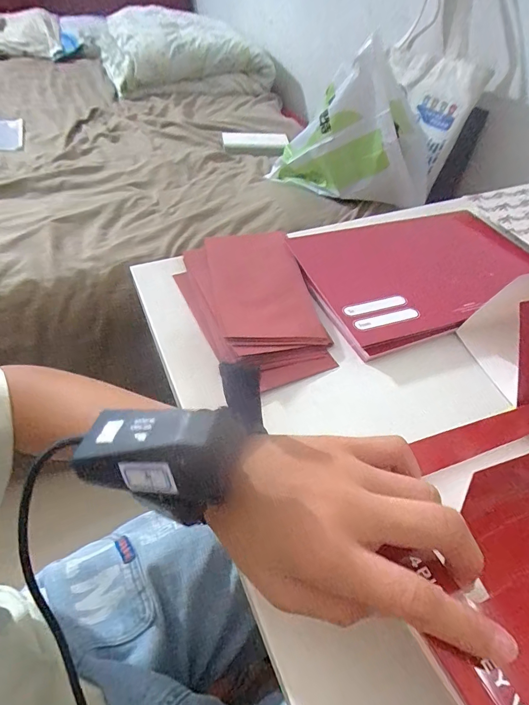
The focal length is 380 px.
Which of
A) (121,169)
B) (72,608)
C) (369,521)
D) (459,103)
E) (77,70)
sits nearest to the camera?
(369,521)

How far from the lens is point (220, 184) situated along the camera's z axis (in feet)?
2.661

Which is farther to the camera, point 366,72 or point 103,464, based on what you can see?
point 366,72

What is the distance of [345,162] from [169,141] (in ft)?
1.593

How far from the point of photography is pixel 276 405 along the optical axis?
0.302 meters

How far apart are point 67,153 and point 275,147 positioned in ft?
1.639

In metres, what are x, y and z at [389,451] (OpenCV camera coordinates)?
(0.060, 0.047, 0.182)

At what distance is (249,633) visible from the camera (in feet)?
1.105

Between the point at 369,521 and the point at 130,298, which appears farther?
the point at 130,298

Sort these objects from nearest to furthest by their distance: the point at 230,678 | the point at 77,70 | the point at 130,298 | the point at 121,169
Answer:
the point at 230,678, the point at 130,298, the point at 121,169, the point at 77,70

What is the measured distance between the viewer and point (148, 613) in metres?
0.308

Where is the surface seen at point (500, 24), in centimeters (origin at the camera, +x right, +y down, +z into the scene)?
(43.0, -59.8, 69.2)

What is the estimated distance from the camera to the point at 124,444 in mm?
153

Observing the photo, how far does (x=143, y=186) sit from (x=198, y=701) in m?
0.833

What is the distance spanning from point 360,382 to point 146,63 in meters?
1.206

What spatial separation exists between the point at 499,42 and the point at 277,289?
0.733 metres

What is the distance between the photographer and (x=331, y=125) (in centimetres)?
68.7

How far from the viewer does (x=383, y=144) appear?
2.149 ft

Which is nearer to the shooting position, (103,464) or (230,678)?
(103,464)

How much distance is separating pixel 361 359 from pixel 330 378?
35 millimetres

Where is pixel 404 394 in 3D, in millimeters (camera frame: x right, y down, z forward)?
(118, 35, 319)

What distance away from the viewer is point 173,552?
1.089ft

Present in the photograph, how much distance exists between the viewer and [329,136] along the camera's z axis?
702 mm
